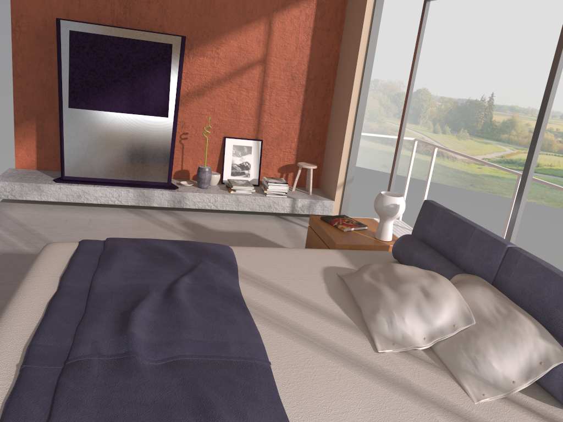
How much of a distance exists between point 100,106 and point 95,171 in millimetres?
662

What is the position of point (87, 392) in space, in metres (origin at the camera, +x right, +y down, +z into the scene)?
(-0.62, 0.58, 1.57)

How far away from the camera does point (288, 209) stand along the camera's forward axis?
555 cm

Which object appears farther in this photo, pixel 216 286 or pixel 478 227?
pixel 478 227

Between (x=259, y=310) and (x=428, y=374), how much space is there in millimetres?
790

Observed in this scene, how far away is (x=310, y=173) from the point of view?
575cm

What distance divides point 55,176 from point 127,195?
82 centimetres

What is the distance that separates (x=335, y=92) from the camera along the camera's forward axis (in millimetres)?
5820

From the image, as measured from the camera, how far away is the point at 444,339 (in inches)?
83.3

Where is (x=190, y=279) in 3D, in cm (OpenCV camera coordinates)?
(-45, 34, 243)

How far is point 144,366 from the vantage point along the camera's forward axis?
1.71 metres

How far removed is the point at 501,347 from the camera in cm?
197

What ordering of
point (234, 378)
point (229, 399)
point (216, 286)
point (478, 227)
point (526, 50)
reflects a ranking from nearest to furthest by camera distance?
1. point (229, 399)
2. point (234, 378)
3. point (216, 286)
4. point (478, 227)
5. point (526, 50)

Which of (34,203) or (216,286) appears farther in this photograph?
(34,203)

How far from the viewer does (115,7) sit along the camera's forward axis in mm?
5044

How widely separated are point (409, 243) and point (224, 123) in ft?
10.7

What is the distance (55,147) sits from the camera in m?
5.32

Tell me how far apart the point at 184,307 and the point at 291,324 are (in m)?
0.48

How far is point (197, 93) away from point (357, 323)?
12.9ft

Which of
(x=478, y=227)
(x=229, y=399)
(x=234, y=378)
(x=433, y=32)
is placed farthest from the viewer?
(x=433, y=32)

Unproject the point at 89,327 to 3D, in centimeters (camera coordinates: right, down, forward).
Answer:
(-75, 46, 191)

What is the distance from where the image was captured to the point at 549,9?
18.5 meters
